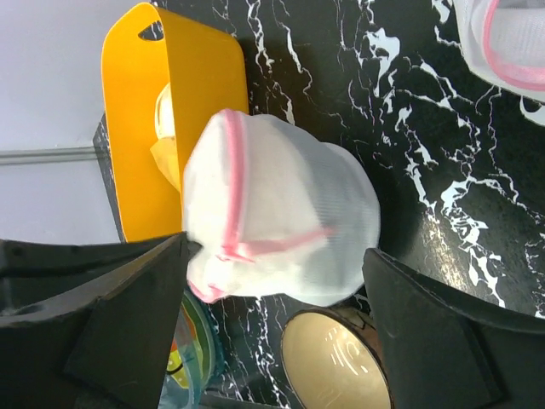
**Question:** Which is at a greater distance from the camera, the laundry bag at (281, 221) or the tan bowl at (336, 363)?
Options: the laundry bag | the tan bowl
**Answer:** the tan bowl

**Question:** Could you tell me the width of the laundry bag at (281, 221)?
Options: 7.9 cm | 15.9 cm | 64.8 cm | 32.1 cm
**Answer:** 15.9 cm

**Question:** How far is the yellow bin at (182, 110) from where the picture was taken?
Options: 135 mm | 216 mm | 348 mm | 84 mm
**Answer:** 348 mm

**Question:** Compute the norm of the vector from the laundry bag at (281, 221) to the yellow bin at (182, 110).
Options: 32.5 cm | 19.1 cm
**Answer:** 19.1 cm

